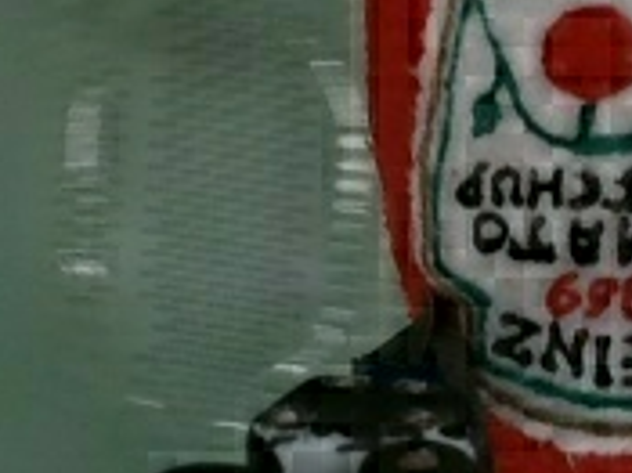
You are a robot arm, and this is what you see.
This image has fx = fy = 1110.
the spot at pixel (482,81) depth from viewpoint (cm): 14.9
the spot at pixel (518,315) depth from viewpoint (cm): 15.1
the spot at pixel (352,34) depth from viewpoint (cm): 38.2
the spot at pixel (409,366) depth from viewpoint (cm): 13.8
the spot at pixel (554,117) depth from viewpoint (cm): 14.7
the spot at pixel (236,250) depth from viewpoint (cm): 38.2
